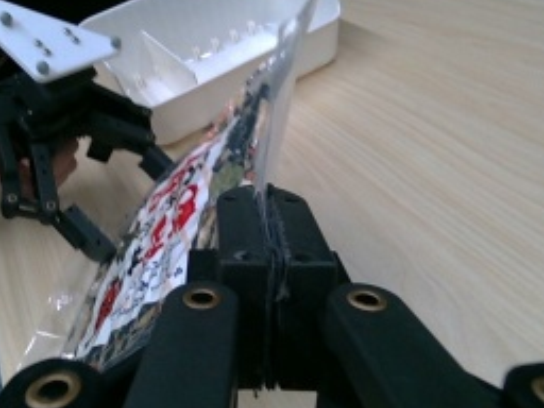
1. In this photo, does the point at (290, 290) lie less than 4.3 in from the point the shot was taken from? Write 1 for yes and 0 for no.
1
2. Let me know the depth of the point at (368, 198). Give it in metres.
It's roughly 0.342 m from the lens.
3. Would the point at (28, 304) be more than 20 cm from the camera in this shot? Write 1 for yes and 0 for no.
1
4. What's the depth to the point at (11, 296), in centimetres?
I'd estimate 32.7 cm.
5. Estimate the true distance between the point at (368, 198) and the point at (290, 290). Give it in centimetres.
Best guess: 27.4 cm.
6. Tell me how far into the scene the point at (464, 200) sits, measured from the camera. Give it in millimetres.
331 mm or so.
